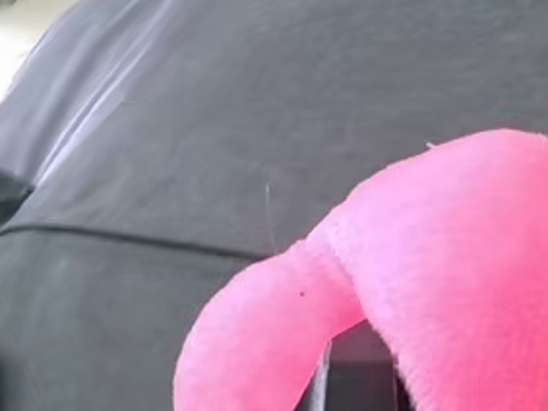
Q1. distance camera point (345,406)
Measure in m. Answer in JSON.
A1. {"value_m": 0.064}

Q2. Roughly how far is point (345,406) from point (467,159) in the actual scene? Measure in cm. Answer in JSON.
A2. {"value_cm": 3.3}

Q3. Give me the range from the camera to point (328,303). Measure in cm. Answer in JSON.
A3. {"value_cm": 9.0}

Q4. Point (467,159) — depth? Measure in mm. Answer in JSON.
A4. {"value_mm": 83}

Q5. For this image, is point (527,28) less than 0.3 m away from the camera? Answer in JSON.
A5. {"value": true}

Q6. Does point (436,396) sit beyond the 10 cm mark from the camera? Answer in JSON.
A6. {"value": false}

